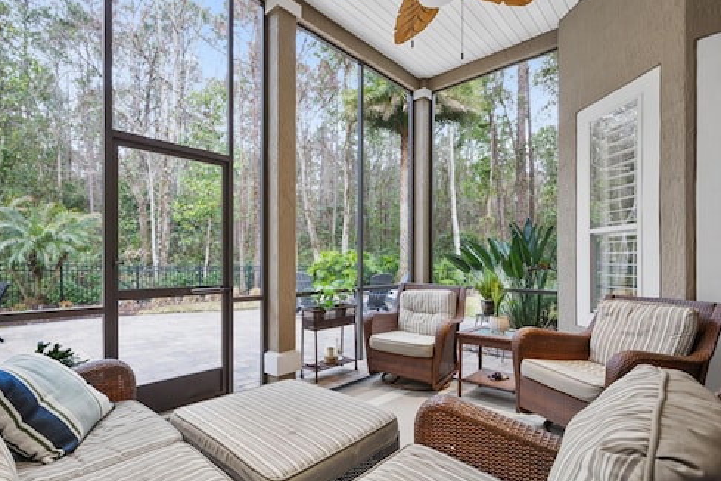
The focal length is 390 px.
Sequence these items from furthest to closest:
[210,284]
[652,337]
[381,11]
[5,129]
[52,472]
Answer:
[381,11] → [210,284] → [652,337] → [5,129] → [52,472]

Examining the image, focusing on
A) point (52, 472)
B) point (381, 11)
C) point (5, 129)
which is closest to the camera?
point (52, 472)

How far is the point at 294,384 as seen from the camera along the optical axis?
6.49 ft

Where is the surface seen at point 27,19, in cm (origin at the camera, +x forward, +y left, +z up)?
(214, 195, 128)

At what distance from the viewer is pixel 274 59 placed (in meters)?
3.31

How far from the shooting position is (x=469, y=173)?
4808mm

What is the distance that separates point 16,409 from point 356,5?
12.5 ft

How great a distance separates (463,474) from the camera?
1239mm

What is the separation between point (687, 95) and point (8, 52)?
13.1 feet

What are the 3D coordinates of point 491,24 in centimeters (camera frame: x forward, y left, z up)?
(405, -123, 207)

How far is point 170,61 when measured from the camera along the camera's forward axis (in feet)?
9.30

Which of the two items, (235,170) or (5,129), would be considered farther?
(235,170)

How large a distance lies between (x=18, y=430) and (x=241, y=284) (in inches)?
79.5

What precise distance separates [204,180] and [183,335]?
3.97 ft

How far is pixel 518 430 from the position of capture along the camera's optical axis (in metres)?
1.32

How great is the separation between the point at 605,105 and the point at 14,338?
4462 millimetres

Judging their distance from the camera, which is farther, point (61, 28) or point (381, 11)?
point (381, 11)

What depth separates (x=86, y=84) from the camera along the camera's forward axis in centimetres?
237

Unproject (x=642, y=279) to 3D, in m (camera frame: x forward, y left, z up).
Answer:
(3.00, -1.98, -0.29)

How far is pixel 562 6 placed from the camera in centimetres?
384

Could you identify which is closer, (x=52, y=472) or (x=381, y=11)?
(x=52, y=472)

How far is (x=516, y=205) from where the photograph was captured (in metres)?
4.49

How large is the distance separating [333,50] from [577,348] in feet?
11.5
